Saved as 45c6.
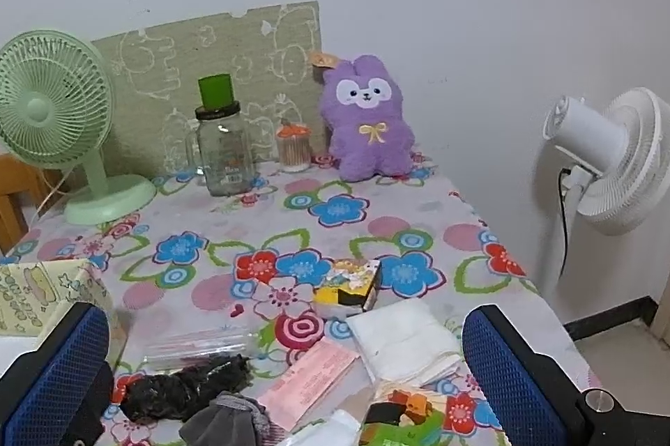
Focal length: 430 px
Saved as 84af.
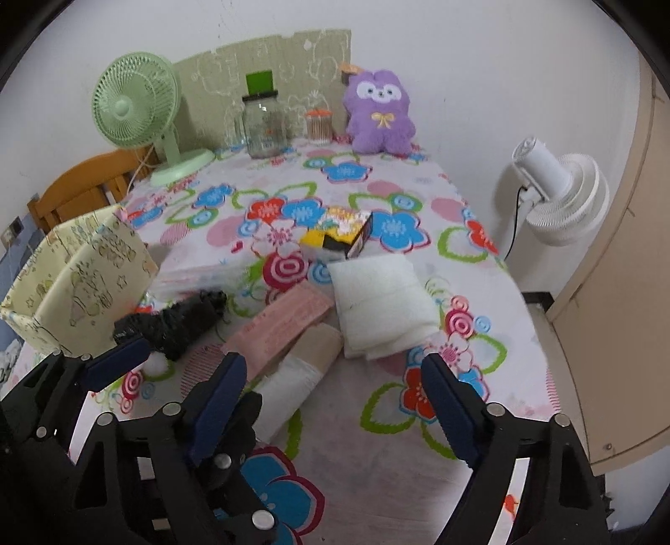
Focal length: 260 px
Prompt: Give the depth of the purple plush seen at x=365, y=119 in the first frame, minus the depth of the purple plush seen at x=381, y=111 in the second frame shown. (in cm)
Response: 25.6 centimeters

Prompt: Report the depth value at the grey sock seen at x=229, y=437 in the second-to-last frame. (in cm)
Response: roughly 24.5 centimeters

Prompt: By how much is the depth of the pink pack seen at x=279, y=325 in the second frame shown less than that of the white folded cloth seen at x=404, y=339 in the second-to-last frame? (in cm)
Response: 12.2 centimeters

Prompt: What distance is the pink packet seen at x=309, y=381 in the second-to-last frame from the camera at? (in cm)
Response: roughly 31.1 centimeters

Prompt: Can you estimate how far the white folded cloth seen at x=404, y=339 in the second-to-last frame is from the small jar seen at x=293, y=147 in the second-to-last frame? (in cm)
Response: roughly 45.4 centimeters

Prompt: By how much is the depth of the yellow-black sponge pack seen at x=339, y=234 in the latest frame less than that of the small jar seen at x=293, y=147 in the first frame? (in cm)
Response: 48.0 centimeters

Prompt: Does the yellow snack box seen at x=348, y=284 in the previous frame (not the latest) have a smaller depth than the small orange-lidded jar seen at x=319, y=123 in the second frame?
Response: yes

